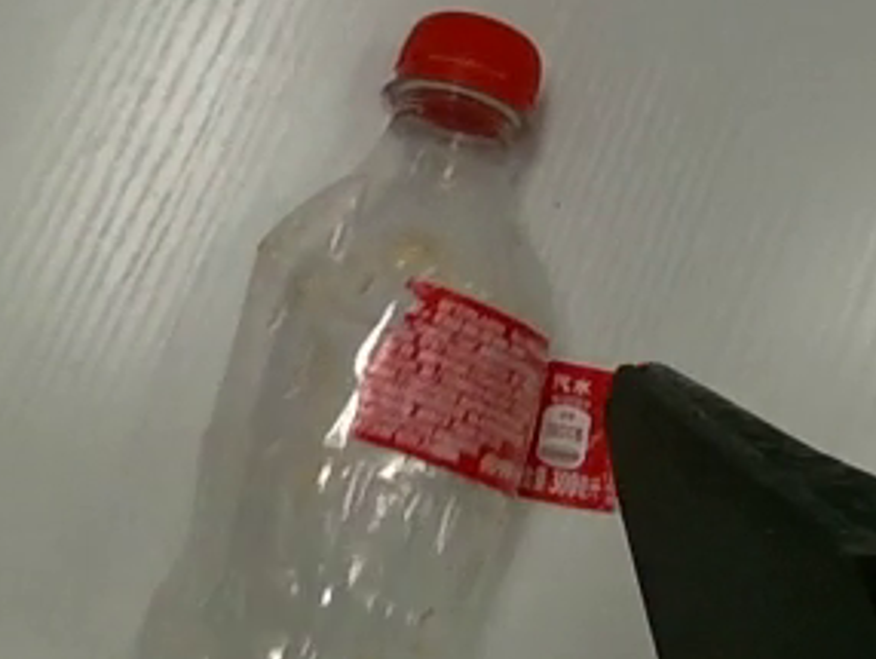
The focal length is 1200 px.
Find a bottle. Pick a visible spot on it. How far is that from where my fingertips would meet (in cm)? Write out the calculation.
Where the fingertips would meet: at (255, 387), depth ≈ 14.9 cm
Bottle: at (317, 614), depth ≈ 20.6 cm
Ahead = object depth - fingertip depth = 20.6 - 14.9 = 5.7 cm
Right of the fingertips ≈ 0.8 cm
Down from the fingertips ≈ 4.5 cm
Straight-line distance = sqrt(ahead^2 + right^2 + down^2) = sqrt(5.7^2 + 0.8^2 + 4.5^2) = 7.3 cm
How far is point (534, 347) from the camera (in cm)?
22.2
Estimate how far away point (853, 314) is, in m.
0.26
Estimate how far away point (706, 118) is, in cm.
26.4
